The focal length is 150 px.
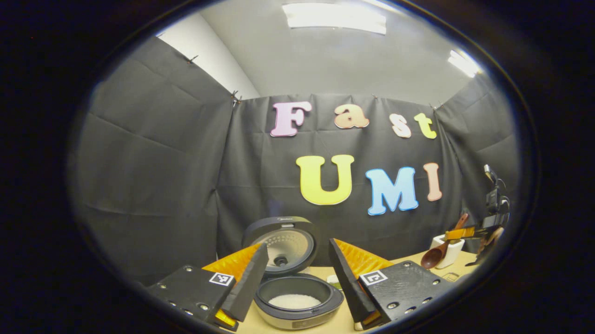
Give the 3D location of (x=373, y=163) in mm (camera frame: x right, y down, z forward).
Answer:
(500, -33, 877)

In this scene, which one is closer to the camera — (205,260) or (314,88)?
(205,260)

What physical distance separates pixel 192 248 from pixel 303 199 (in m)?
0.783

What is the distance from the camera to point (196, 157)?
2.624ft

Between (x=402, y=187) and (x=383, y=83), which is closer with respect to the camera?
(x=402, y=187)

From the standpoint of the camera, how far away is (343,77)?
6.882 ft

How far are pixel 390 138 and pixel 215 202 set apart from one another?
135.5 centimetres

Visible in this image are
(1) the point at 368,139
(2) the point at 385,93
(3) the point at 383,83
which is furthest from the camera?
(2) the point at 385,93

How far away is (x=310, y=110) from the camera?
3.641ft

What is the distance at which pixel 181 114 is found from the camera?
0.670 m

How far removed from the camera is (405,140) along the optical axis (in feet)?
2.942

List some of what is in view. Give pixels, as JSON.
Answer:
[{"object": "rice cooker", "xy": [297, 304]}, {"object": "white chopstick holder", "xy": [452, 249]}]

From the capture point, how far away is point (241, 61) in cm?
194.8

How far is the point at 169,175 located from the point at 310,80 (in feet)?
9.136

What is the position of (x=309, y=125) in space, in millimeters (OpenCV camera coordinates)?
(93, -367, 1057)

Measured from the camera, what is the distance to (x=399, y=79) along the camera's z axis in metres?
1.664

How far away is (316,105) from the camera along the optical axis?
1125 mm

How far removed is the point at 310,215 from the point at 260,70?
9.589ft
